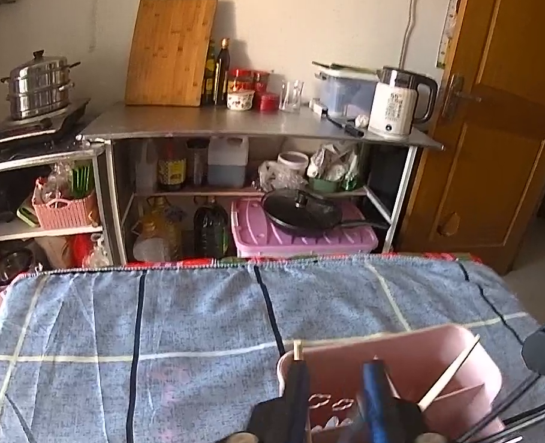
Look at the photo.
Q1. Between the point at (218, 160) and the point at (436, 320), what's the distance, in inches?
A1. Best guess: 45.8 inches.

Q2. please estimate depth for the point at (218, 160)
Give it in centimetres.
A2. 145.7 centimetres from the camera.

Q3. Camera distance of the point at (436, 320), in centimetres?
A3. The camera is 44.5 centimetres from the point at (436, 320).

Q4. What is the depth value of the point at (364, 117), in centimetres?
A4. It's about 125.4 centimetres away.

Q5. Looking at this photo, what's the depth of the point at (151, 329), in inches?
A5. 15.9 inches.

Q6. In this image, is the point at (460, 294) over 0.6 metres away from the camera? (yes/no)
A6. no

